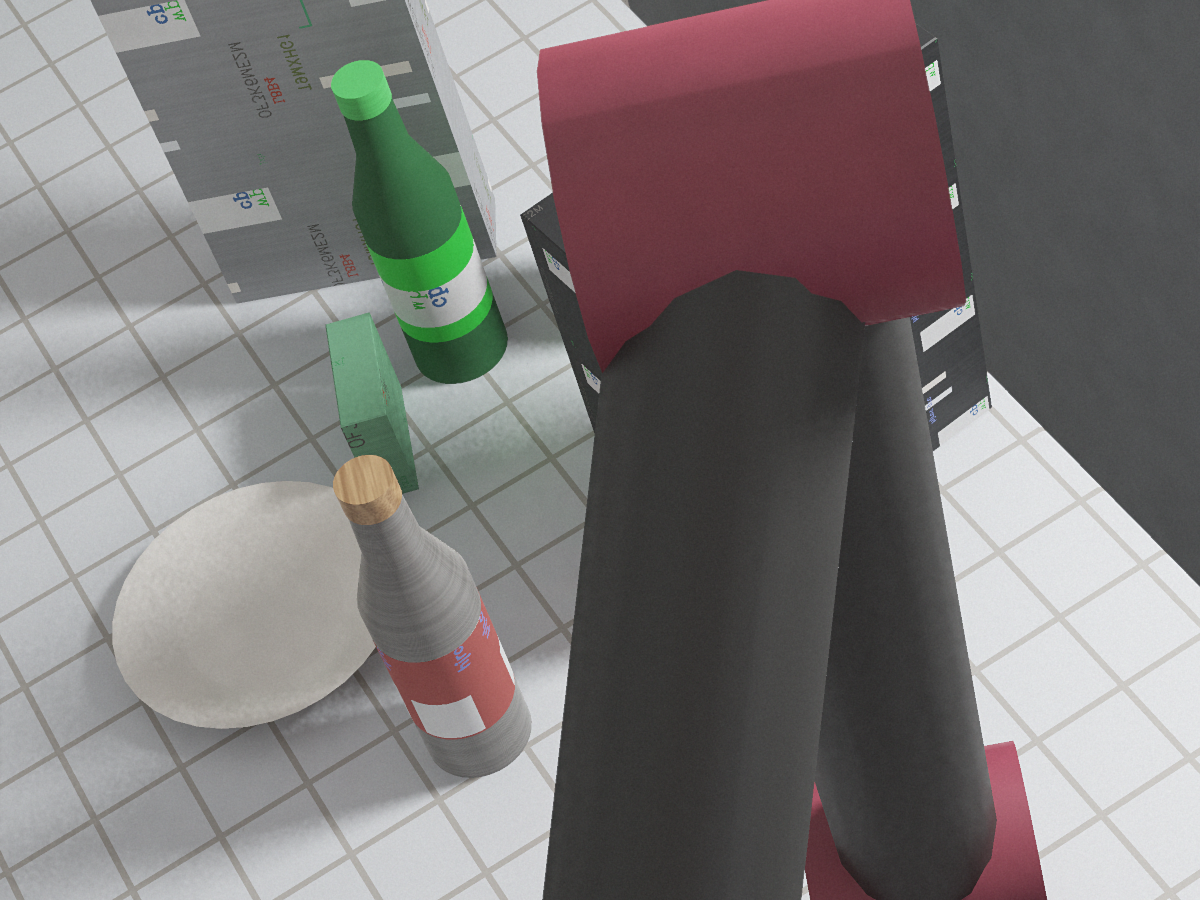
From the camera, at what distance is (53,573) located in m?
1.567

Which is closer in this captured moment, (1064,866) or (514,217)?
(1064,866)

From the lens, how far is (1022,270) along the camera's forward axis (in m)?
2.175

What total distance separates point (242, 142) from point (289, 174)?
38mm

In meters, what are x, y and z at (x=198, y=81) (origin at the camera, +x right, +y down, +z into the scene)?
(-0.236, -0.216, 1.524)

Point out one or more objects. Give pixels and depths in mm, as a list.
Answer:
- plate (244, 608): 1515 mm
- bottle (431, 629): 1307 mm

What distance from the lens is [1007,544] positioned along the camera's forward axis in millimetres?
1435

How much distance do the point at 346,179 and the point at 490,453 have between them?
0.639 feet

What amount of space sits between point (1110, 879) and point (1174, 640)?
0.479 ft

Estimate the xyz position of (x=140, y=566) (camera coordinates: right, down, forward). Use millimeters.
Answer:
(-271, 69, 1530)

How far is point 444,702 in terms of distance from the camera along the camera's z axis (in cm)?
135.5

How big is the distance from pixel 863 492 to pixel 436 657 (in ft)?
1.817

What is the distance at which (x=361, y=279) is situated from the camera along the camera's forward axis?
5.454 ft

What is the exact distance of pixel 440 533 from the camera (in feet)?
4.999

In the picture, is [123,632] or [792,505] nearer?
[792,505]

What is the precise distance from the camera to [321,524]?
153.1 centimetres

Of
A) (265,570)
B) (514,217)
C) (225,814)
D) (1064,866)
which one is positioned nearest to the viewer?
(1064,866)

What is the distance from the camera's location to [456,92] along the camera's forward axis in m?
1.605
